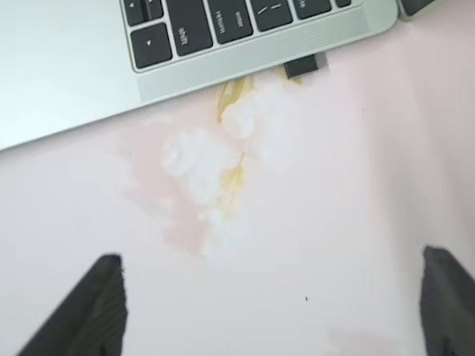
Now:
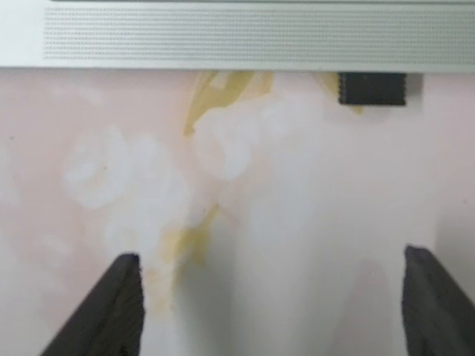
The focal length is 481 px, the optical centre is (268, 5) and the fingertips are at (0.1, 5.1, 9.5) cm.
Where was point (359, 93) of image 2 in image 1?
[295, 71]
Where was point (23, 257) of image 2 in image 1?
[150, 214]
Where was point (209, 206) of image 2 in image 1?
[239, 154]
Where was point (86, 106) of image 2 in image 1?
[164, 124]
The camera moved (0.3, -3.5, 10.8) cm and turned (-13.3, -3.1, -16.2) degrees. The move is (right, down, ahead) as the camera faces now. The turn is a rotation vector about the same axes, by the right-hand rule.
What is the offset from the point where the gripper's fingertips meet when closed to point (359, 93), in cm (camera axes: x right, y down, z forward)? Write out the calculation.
Match in image 1: (295, 71)
Lens distortion: small
Corrected for the turn = (295, 71) rotated by (13.3, 3.1, 16.2) degrees = (317, -31)
Parallax in y = -31 - 93 = -124 px
Pixels from centre = -31 - 5 = -36 px
Depth = (focal length · move down - pixels from centre · move ahead) / parallax = (481 · (-3.5) - (-36) · 10.8) / (-124) = (-1683.5 - (-388.8)) / (-124) = -1294.7 / (-124) = 10.4 cm
Right of the camera = (x - centre x) · depth / focal length = (359 - 268) · 10.4 / 481 = 2.0 cm
Down from the camera = (y - centre y) · depth / focal length = (93 - 5) · 10.4 / 481 = 1.9 cm
From the fingertips = (right, down, depth) - fingertips = (2.0, 1.9, 10.4) - (0.1, 5.1, 9.5) = (1.9, -3.2, 0.9) cm
Between the fingers? no
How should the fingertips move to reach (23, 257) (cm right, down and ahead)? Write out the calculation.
Match in image 1: (150, 214)
Lens distortion: small
Corrected for the turn = (150, 214) rotated by (13.3, 3.1, 16.2) degrees = (149, 57)
Parallax in y = 57 - 257 = -200 px
Pixels from centre = 57 - 5 = 52 px
Depth = (focal length · move down - pixels from centre · move ahead) / parallax = (481 · (-3.5) - 52 · 10.8) / (-200) = (-1683.5 - 561.6) / (-200) = -2245.1 / (-200) = 11.2 cm
Right of the camera ≈ -5.7 cm
Down from the camera ≈ 5.5 cm
From the fingertips = (right, down, depth) - fingertips = (-5.7, 5.5, 11.2) - (0.1, 5.1, 9.5) = (-5.8, 0.4, 1.7) cm
Between the fingers? no
